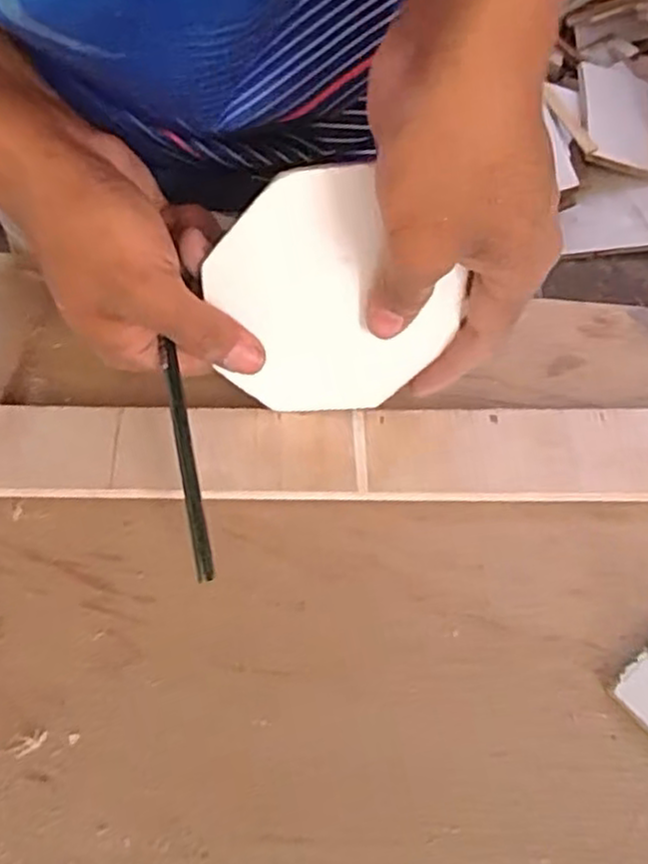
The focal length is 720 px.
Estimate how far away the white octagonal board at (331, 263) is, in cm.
32.1
